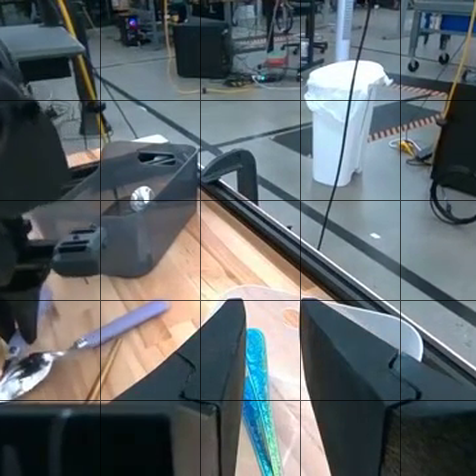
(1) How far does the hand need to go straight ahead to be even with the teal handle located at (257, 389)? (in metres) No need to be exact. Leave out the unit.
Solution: 0.14
